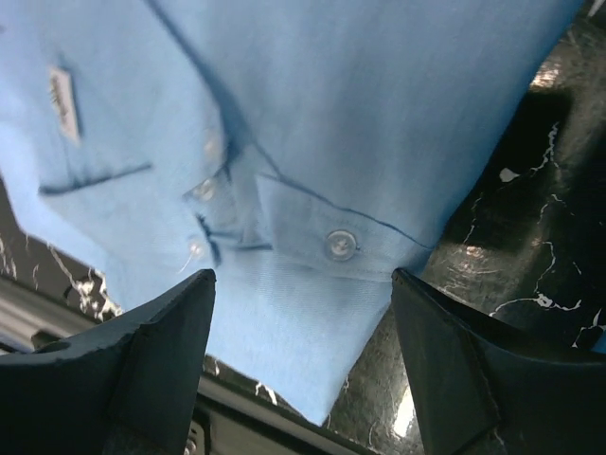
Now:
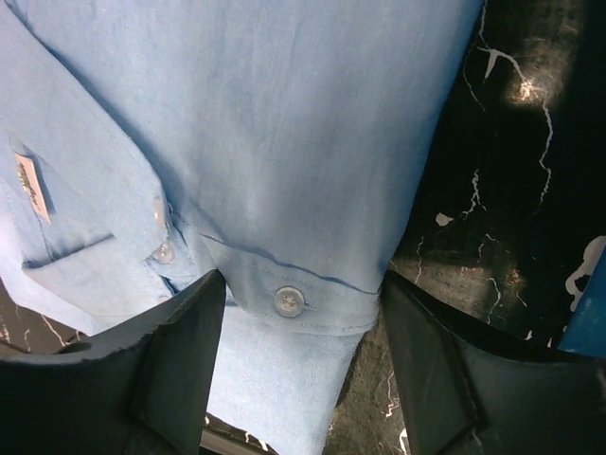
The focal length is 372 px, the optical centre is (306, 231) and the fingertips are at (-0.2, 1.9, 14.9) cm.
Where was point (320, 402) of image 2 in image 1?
[347, 351]
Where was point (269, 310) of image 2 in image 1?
[316, 253]
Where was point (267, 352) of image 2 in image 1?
[302, 298]
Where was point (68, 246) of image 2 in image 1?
[93, 174]
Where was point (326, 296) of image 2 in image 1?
[380, 242]
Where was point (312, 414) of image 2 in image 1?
[337, 363]
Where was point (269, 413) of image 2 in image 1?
[289, 362]
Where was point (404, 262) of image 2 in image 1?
[457, 218]
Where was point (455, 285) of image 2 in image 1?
[507, 247]
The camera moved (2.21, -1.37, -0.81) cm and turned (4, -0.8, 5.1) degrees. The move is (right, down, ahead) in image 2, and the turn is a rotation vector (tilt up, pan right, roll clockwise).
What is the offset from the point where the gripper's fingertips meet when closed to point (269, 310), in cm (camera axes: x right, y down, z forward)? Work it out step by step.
Same point in image 1: (316, 253)
Lens distortion: small
Without the rotation = (316, 253) rotated by (-4, 0.8, -5.1) degrees = (324, 278)
Shift in x = 324 - 269 = 55 px
Pixels from centre = 324 - 306 = 18 px
Depth = (focal length * move right - pixels from centre * move ahead) / shift = (372 * 2.21 - 18 * (-0.81)) / 55 = (822.12 - (-14.58)) / 55 = 836.7 / 55 = 15.2 cm
Right of the camera = (x - centre x) * depth / focal length = (269 - 306) * 15.2 / 372 = -1.5 cm
Down from the camera = (y - centre y) * depth / focal length = (310 - 231) * 15.2 / 372 = 3.2 cm
From the fingertips = (right, down, depth) - fingertips = (-1.5, 3.2, 15.2) - (-0.2, 1.9, 14.9) = (-1.3, 1.3, 0.3) cm
Between the fingers? maybe
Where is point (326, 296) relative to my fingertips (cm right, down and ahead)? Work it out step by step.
Same point in image 1: (380, 242)
Lens distortion: small
Without the rotation = (380, 242) rotated by (-4, 0.8, -5.1) degrees = (388, 261)
Shift in x = 388 - 326 = 62 px
Pixels from centre = 388 - 306 = 82 px
Depth = (focal length * move right - pixels from centre * move ahead) / shift = (372 * 2.21 - 82 * (-0.81)) / 62 = (822.12 - (-66.42)) / 62 = 888.54 / 62 = 14.3 cm
Right of the camera = (x - centre x) * depth / focal length = (326 - 306) * 14.3 / 372 = 0.8 cm
Down from the camera = (y - centre y) * depth / focal length = (296 - 231) * 14.3 / 372 = 2.5 cm
From the fingertips = (right, down, depth) - fingertips = (0.8, 2.5, 14.3) - (-0.2, 1.9, 14.9) = (1.0, 0.6, -0.6) cm
Between the fingers? yes
